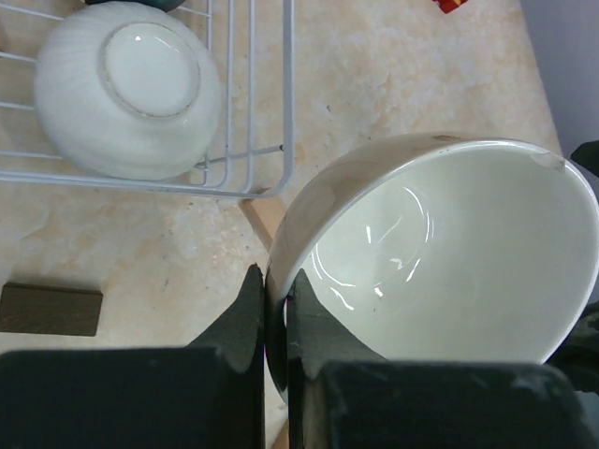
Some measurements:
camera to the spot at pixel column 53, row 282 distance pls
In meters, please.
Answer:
0.269
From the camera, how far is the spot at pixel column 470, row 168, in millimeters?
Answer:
146
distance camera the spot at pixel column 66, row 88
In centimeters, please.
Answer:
21.0
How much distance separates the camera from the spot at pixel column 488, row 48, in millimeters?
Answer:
528
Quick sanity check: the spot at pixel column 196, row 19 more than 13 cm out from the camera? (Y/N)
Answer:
Y
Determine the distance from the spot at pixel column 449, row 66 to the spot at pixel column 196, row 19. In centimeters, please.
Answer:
31.0
